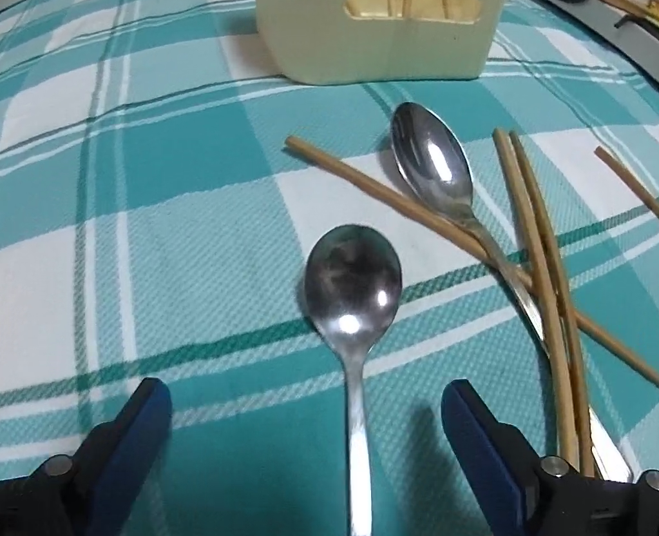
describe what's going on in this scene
a gripper with two dark fingers is reaching over a table covered in a teal and white plaid cloth. a metal spoon lies between the fingers, and another spoon is tangled up with some wooden chopsticks on the right. part of a pale container shows at the top.
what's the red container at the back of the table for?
the container at the back is actually cream coloured, not red, and its purpose isn't clear from here.
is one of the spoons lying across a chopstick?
yes, the one on the right
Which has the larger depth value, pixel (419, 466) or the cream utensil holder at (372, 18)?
the cream utensil holder at (372, 18)
